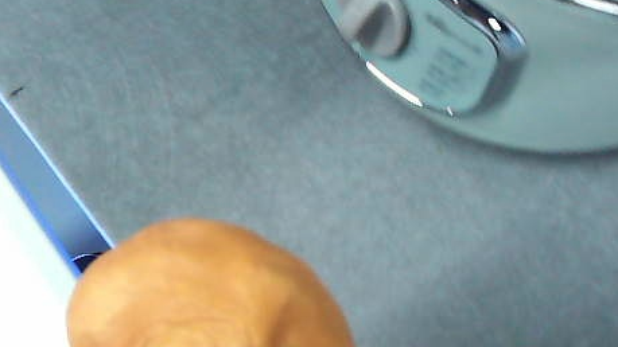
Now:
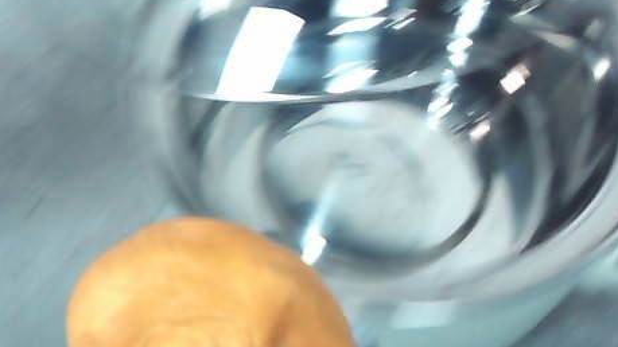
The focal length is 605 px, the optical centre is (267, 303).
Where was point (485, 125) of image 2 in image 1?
out of view
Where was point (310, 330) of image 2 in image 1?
moved
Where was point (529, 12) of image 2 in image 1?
out of view
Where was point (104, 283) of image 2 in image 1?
moved
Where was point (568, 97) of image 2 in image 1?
out of view
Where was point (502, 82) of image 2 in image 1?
out of view
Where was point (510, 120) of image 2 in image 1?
out of view
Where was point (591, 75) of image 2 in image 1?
out of view
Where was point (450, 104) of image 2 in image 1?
out of view
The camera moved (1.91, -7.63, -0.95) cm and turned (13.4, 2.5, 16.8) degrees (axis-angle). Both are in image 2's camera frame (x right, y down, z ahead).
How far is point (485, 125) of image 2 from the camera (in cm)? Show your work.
Same point in image 1: out of view, so can't triangulate
Estimated depth ~ 35.8 cm
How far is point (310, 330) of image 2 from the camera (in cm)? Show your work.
Same point in image 1: it moved, so can't triangulate
Estimated depth ~ 9.7 cm
